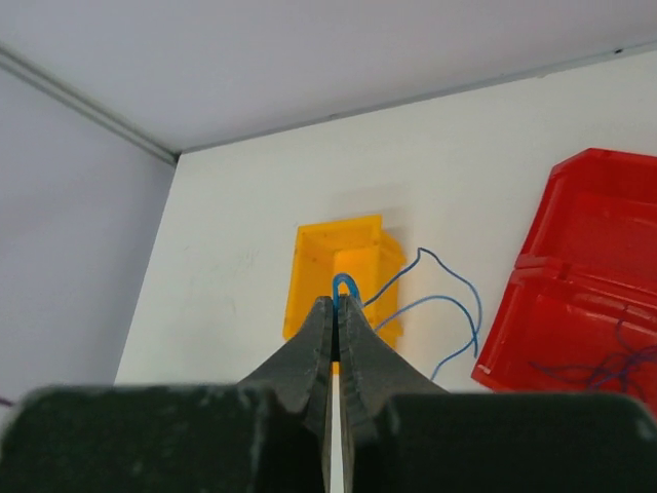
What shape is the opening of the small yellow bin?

Roughly rectangular

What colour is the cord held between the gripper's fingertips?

Blue

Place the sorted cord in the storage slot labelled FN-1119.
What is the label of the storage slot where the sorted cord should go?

FN-1119

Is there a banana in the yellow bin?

No

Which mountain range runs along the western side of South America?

The Andes run along the western side of South America.

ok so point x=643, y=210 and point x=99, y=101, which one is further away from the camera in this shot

point x=99, y=101

